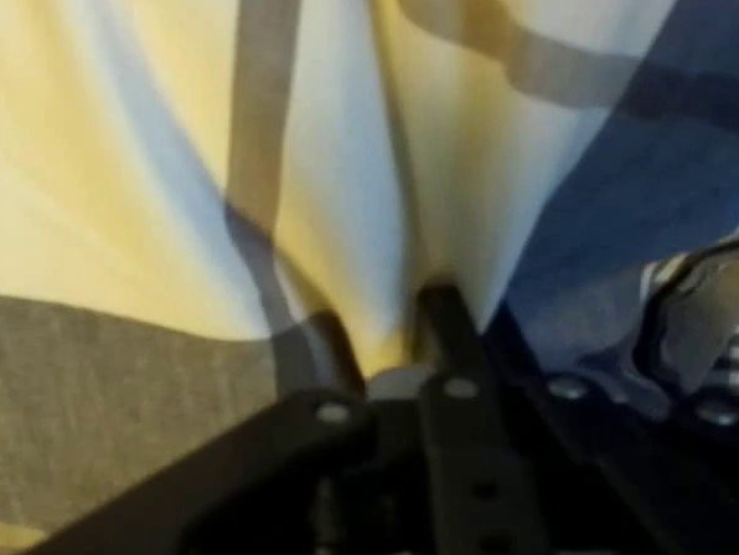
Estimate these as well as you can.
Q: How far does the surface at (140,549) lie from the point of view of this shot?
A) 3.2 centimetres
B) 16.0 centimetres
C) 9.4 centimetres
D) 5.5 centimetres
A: C
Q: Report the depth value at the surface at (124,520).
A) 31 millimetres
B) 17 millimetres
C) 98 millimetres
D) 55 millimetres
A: C
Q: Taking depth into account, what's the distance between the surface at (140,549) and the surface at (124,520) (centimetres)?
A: 0.5 centimetres
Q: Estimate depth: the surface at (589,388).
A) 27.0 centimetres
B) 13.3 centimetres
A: B
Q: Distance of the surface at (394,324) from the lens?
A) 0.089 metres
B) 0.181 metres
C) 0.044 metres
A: B
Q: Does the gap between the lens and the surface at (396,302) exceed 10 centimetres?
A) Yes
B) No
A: A
